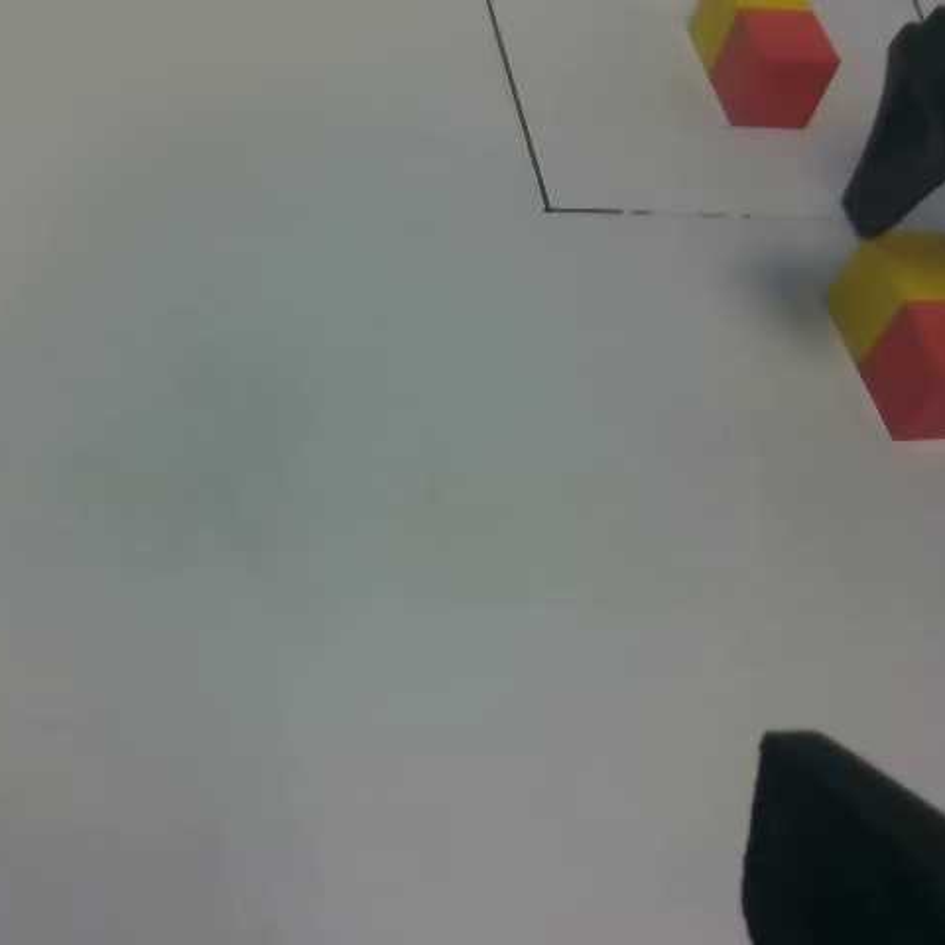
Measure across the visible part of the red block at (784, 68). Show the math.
Actual size ≈ 5.9 cm
Edges: (715, 68), (837, 68)
Apparent size = 837 - 715 = 122 px
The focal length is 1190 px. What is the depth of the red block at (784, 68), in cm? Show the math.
Distance = focal length * actual size / apparent size = 1190 * 5.9 / 122 = 57.5 cm
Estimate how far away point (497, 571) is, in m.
0.419
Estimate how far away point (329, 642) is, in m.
0.394
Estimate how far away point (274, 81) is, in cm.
57.2
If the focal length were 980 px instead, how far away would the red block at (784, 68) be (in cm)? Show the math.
Distance = focal length * actual size / apparent size = 980 * 5.9 / 122 = 47.4 cm
